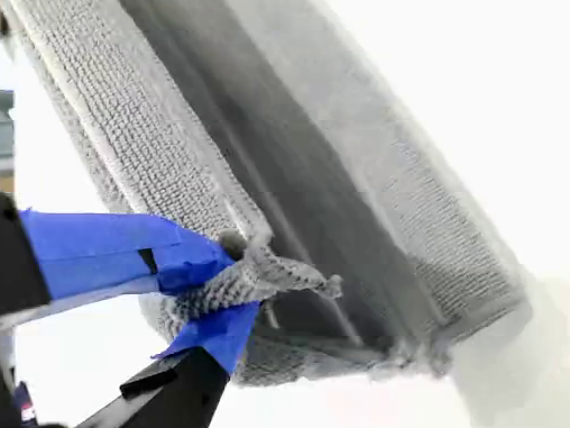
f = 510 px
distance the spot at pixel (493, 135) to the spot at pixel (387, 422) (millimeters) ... 115
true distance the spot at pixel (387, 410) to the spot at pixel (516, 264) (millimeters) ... 80
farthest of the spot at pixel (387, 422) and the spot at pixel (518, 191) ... spot at pixel (387, 422)
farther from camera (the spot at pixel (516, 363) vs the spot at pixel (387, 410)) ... spot at pixel (387, 410)
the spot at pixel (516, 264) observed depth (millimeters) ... 151
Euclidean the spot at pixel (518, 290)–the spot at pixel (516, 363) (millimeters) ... 24
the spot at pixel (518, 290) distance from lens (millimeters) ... 150
